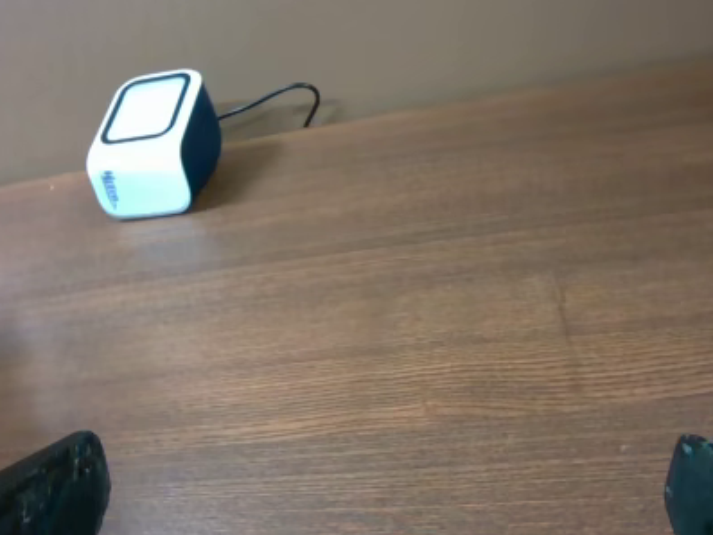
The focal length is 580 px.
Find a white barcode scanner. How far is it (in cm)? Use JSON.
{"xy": [155, 149], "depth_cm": 47.6}
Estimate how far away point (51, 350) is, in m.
0.381
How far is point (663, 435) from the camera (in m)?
0.247
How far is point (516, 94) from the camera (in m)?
0.567
